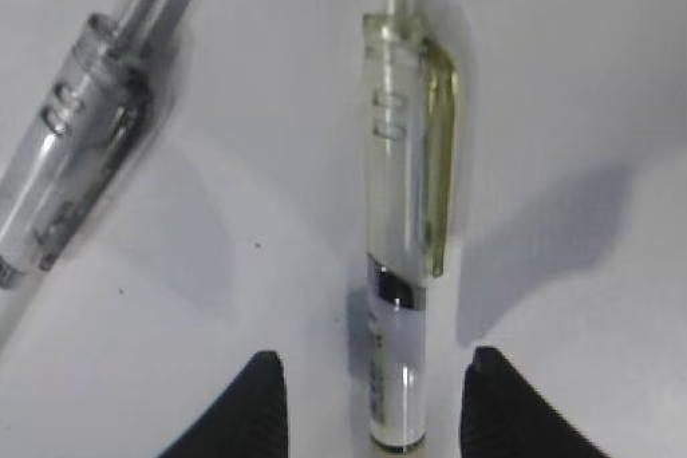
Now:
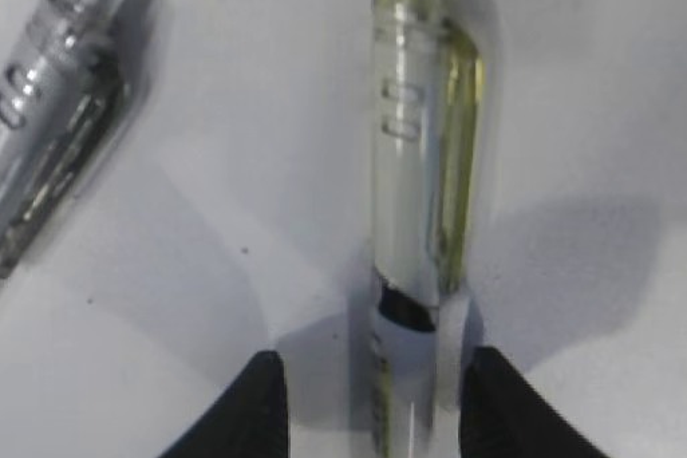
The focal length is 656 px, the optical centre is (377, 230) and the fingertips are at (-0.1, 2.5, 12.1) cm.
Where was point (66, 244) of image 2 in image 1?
[100, 240]
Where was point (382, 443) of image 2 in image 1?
[379, 412]
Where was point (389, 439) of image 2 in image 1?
[385, 408]
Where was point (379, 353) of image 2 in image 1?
[375, 330]
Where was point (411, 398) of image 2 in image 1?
[405, 368]
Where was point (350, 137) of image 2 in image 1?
[346, 141]
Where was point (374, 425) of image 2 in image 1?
[372, 396]
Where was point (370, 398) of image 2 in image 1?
[368, 372]
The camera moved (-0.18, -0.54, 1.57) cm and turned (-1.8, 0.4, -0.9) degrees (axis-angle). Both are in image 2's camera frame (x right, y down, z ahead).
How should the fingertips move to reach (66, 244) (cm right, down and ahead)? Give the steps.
Match in image 1: (100, 240)
Lens distortion: small
Corrected for the turn = (100, 240) rotated by (1.8, -0.4, 0.9) degrees = (95, 215)
Parallax in x = 95 - 66 = 29 px
Pixels from centre = 95 - 377 = -282 px
Depth = (focal length * move right - pixels from centre * move ahead) / parallax = (656 * (-0.18) - (-282) * 1.57) / 29 = (-118.08 - (-442.74)) / 29 = 324.66 / 29 = 11.2 cm
Right of the camera = (x - centre x) * depth / focal length = (66 - 377) * 11.2 / 656 = -5.3 cm
Down from the camera = (y - centre y) * depth / focal length = (244 - 230) * 11.2 / 656 = 0.2 cm
From the fingertips = (right, down, depth) - fingertips = (-5.3, 0.2, 11.2) - (-0.1, 2.5, 12.1) = (-5.2, -2.3, -0.9) cm
Between the fingers? no
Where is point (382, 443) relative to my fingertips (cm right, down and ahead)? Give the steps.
Match in image 1: (379, 412)
Lens distortion: small
Corrected for the turn = (379, 412) rotated by (1.8, -0.4, 0.9) degrees = (372, 390)
Parallax in y = 390 - 443 = -53 px
Pixels from centre = 390 - 230 = 160 px
Depth = (focal length * move down - pixels from centre * move ahead) / parallax = (656 * (-0.54) - 160 * 1.57) / (-53) = (-354.24 - 251.2) / (-53) = -605.44 / (-53) = 11.4 cm
Right of the camera = (x - centre x) * depth / focal length = (382 - 377) * 11.4 / 656 = 0.1 cm
Down from the camera = (y - centre y) * depth / focal length = (443 - 230) * 11.4 / 656 = 3.7 cm
From the fingertips = (right, down, depth) - fingertips = (0.1, 3.7, 11.4) - (-0.1, 2.5, 12.1) = (0.2, 1.2, -0.7) cm
Between the fingers? yes
